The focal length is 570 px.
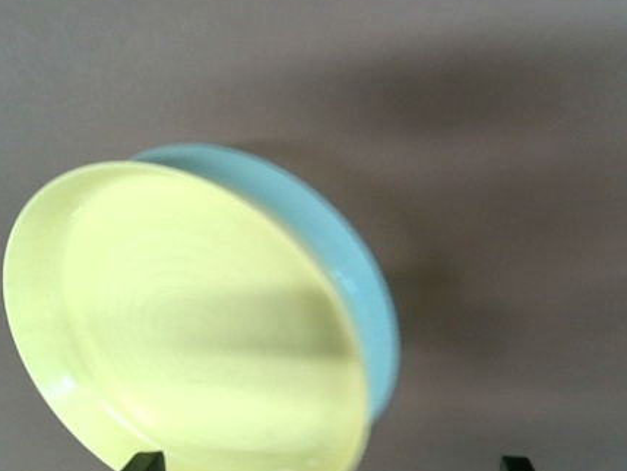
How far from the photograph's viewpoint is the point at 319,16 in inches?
8.71

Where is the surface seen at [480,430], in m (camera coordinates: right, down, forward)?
(0.080, 0.094, 0.262)

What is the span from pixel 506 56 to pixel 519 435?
171mm

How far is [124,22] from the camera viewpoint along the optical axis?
255mm

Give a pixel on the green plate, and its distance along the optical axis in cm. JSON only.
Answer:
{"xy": [196, 332], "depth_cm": 27.0}

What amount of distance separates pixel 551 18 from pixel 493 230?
0.266 ft

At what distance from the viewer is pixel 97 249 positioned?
10.71 inches

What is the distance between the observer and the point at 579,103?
19.5 cm

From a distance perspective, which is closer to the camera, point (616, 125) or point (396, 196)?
point (616, 125)

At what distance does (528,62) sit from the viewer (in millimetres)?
197

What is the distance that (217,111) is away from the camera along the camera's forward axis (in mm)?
254

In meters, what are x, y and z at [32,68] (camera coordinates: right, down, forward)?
(-0.131, -0.078, 0.283)

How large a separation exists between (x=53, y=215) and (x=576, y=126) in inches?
8.71

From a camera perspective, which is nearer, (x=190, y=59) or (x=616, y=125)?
(x=616, y=125)

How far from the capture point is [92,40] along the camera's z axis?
0.27 metres

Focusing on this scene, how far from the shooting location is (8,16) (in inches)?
10.96

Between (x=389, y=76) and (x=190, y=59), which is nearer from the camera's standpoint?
(x=389, y=76)

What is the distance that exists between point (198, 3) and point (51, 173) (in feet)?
0.41
